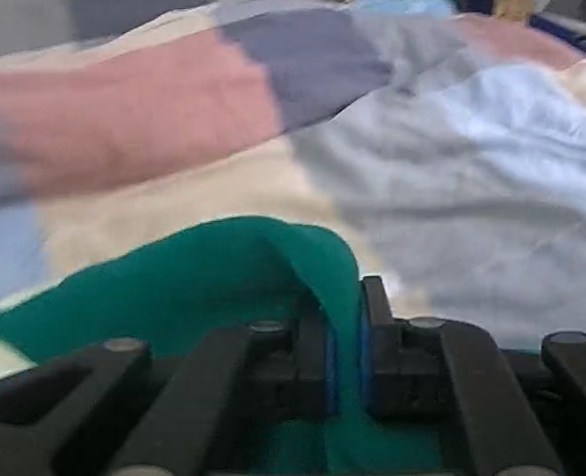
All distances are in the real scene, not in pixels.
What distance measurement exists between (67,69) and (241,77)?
0.163 metres

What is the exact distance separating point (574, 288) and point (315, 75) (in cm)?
32.6

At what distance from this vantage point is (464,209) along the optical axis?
1.713 ft

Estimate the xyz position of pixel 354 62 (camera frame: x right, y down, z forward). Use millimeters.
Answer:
(63, -180, 654)

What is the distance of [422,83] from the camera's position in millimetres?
651

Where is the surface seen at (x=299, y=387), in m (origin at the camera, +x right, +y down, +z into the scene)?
(0.001, 0.022, 0.095)

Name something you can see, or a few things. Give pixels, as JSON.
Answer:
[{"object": "green cuff", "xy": [255, 263]}]

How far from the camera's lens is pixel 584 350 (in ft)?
0.283

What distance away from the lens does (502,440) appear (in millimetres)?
65

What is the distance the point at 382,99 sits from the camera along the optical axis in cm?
62.6

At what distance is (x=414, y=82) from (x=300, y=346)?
59.0 centimetres

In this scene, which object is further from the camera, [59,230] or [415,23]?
[415,23]

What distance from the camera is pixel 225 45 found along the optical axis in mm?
613

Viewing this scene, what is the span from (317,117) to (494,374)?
539 mm

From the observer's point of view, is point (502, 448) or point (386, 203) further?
point (386, 203)

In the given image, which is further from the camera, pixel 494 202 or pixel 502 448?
pixel 494 202

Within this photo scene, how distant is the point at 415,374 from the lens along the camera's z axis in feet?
0.309

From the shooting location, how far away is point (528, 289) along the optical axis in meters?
0.450
